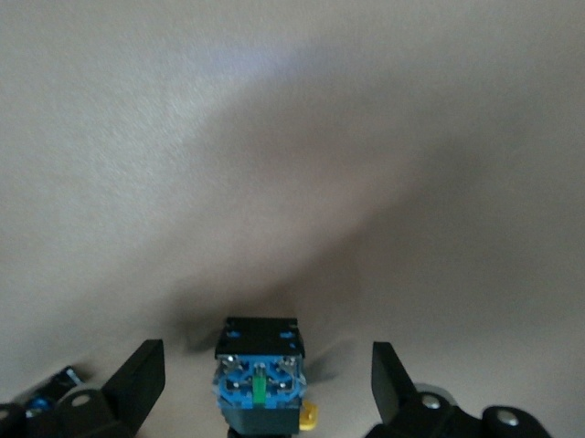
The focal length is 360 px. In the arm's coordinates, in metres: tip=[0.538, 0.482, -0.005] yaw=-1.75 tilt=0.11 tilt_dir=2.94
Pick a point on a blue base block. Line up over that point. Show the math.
Blue base block: at (260, 378)
Spot straight below the gripper: (271, 348)
Gap right in the picture ≈ -0.003 m
Gap up in the picture ≈ 0.004 m
Picture right, in the arm's axes = (cos(yaw), sin(yaw)) = (cos(-1.75), sin(-1.75)) = (-0.178, -0.984)
Picture up, in the arm's axes = (-sin(yaw), cos(yaw)) = (0.984, -0.178)
Move = gap right × picture right + gap up × picture up = -0.003 × (-0.178, -0.984) + 0.004 × (0.984, -0.178) = (0.004, 0.002) m
New position = tip + move = (0.538, 0.482) + (0.004, 0.002) = (0.542, 0.484) m
Distance to move = √(0.004² + 0.002²) = 0.004 m
Lined up already (within 0.02 m)? 0.004 < 0.02, so yes
